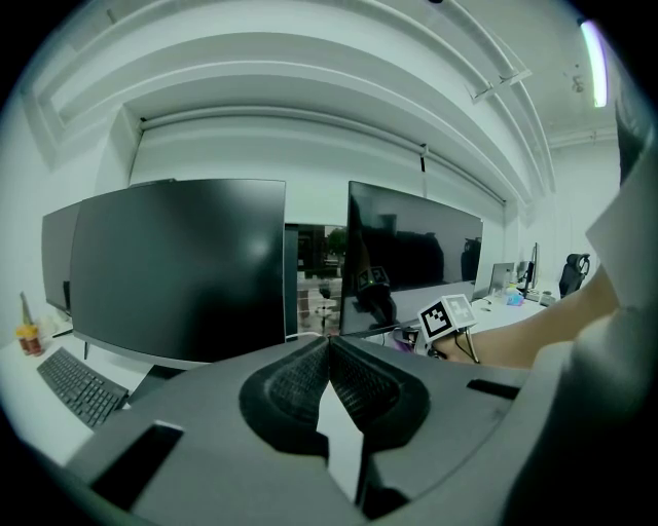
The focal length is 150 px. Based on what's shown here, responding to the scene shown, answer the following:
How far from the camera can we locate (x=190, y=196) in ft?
0.655

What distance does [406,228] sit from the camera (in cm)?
37.4

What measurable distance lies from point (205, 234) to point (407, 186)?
3.428ft

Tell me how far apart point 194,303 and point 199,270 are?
2.38 inches

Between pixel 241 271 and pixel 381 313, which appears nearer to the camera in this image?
pixel 241 271

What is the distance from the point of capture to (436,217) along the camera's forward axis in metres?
0.404

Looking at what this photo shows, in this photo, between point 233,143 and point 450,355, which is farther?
point 233,143

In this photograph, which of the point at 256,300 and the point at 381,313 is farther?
the point at 381,313

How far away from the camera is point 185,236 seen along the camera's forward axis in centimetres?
20.2

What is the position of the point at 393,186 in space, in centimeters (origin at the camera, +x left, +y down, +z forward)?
(-37.5, -43.9, 83.5)

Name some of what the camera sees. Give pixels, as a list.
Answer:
- flat monitor [181, 268]

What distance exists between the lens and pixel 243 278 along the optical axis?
23.9 cm

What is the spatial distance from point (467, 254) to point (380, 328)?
0.447 m

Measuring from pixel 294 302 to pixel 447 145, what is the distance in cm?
143.2

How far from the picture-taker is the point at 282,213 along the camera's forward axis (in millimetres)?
257

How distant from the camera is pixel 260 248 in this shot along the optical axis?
24.6cm

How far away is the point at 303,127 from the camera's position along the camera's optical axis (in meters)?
0.658

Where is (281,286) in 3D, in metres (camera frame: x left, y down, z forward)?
(0.082, 0.044, 0.254)
